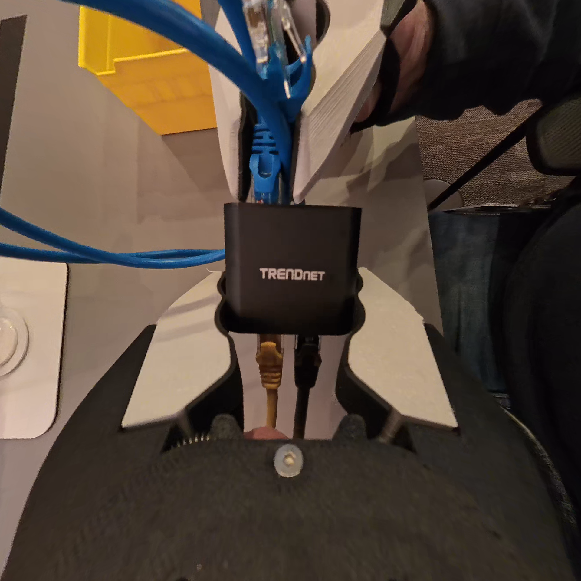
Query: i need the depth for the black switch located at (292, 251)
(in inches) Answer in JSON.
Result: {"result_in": 3.6}
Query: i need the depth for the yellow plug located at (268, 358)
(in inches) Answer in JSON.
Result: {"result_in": 4.1}
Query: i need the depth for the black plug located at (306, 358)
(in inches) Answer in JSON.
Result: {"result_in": 4.2}
